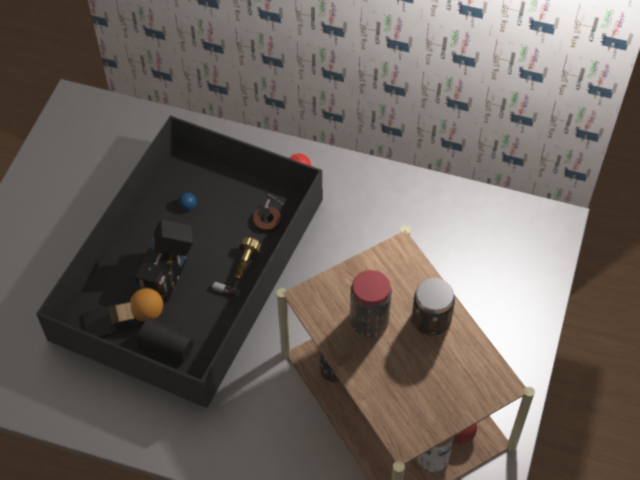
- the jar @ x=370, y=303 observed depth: 2.2 metres.
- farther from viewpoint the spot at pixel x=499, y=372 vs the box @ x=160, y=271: The box @ x=160, y=271.
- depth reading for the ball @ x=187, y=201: 2.7 metres.
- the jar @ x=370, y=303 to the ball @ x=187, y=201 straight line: 0.7 metres.
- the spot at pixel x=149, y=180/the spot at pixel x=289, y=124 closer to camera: The spot at pixel x=149, y=180.
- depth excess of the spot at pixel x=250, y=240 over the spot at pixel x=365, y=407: 0.5 metres.
